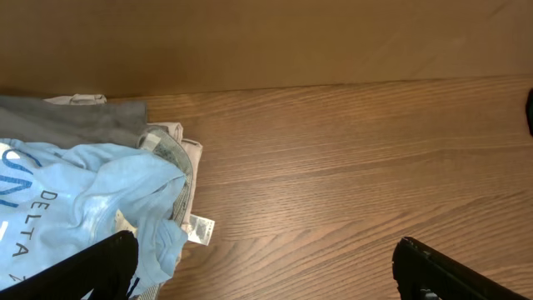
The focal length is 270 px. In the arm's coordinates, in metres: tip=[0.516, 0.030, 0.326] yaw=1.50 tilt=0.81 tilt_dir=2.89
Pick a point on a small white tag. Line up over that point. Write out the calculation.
Small white tag: at (201, 225)
Where the gripper would land: (224, 246)
Gap right in the image ≈ -0.036 m
Gap up in the image ≈ 0.029 m
Image right, in the arm's axes = (cos(yaw), sin(yaw)) = (cos(1.50), sin(1.50)) = (0.071, 0.997)
Image up, in the arm's axes = (-sin(yaw), cos(yaw)) = (-0.997, 0.071)
Move = gap right × image right + gap up × image up = -0.036 × (0.071, 0.997) + 0.029 × (-0.997, 0.071) = (-0.031, -0.034) m
Goal = tip + move = (0.516, 0.030) + (-0.031, -0.034) = (0.485, -0.004) m
Length of the move = √((-0.031)² + (-0.034)²) = 0.046 m
Lined up already (within 0.02 m)? 0.046 ≥ 0.02, so no
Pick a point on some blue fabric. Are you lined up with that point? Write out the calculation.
Blue fabric: at (67, 187)
Where the gripper would land: (224, 246)
Gap right in the image ≈ -0.172 m
Gap up in the image ≈ 0.055 m
Image right, in the arm's axes = (cos(yaw), sin(yaw)) = (cos(1.50), sin(1.50)) = (0.071, 0.997)
Image up, in the arm's axes = (-sin(yaw), cos(yaw)) = (-0.997, 0.071)
Move = gap right × image right + gap up × image up = -0.172 × (0.071, 0.997) + 0.055 × (-0.997, 0.071) = (-0.067, -0.168) m
Goal = tip + move = (0.516, 0.030) + (-0.067, -0.168) = (0.449, -0.138) m
Length of the move = √((-0.067)² + (-0.168)²) = 0.181 m
Lined up (within 0.02 m)? 0.181 ≥ 0.02, so no
